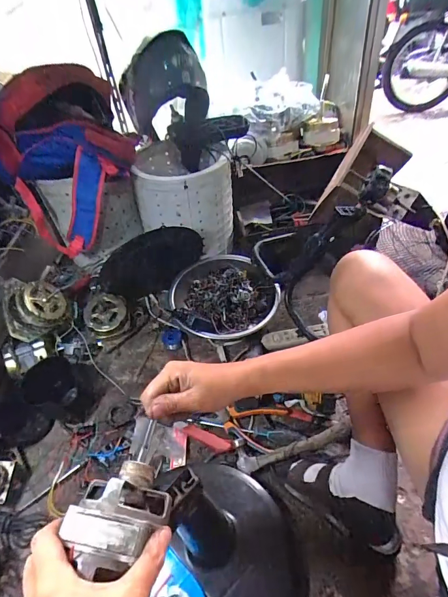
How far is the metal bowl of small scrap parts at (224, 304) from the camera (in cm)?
101.4
